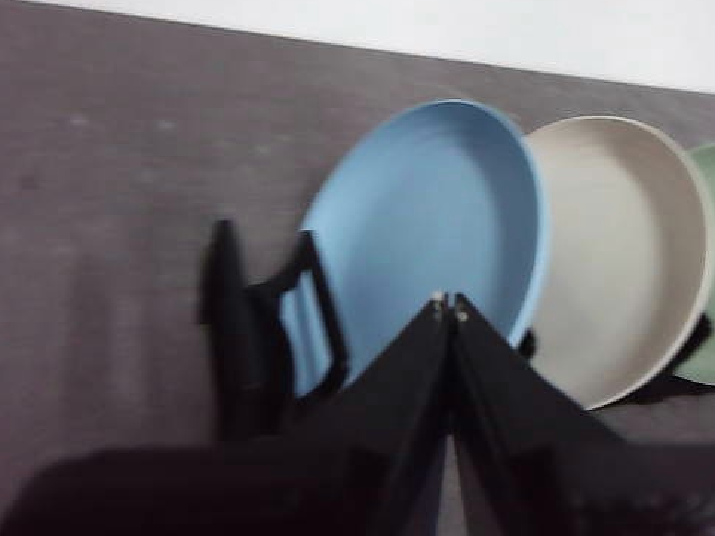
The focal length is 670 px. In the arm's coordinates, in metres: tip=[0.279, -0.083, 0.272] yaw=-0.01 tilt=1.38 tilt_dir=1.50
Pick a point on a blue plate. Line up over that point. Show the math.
Blue plate: at (424, 217)
Going straight down, the gripper lands: below the picture
Error right in the picture ≈ 0.035 m
Error up in the picture ≈ 0.249 m
Picture right, in the arm's axes = (cos(yaw), sin(yaw)) = (cos(-0.01), sin(-0.01)) = (1.000, -0.010)
Picture up, in the arm's axes = (-sin(yaw), cos(yaw)) = (0.010, 1.000)
Move = error right * picture right + error up * picture up = 0.035 * (1.000, -0.010) + 0.249 * (0.010, 1.000) = (0.037, 0.249) m
New position = tip + move = (0.279, -0.083) + (0.037, 0.249) = (0.316, 0.166) m
Distance to move = sqrt(0.037^2 + 0.249^2) = 0.252 m
Lined up before moving (within 0.02 m)? 0.252 >= 0.02, so no
